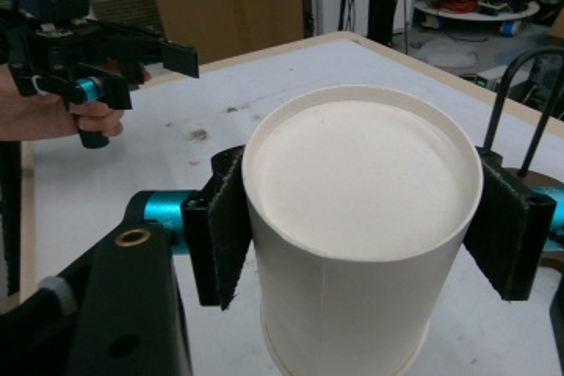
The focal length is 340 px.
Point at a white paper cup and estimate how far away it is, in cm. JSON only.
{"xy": [364, 176], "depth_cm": 9.0}
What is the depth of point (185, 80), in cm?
51.4
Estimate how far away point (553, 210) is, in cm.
7.5
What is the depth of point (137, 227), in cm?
7.3
